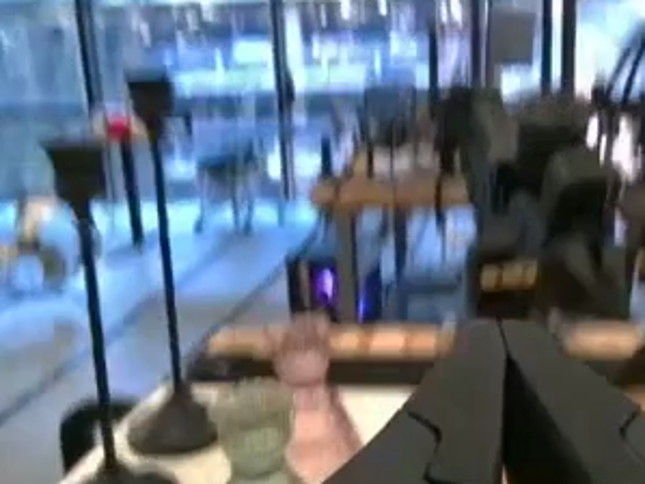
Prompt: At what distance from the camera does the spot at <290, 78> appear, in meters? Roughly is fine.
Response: Roughly 4.49 m

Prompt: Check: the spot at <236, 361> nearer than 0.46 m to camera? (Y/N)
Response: N

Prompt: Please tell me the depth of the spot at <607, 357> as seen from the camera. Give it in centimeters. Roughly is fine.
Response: Roughly 78 cm

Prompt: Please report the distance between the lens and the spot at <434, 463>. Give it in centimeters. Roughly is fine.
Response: Roughly 6 cm

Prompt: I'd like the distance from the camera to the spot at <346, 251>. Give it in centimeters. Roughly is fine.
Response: Roughly 214 cm

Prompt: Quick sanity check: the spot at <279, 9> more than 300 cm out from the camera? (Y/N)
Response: Y

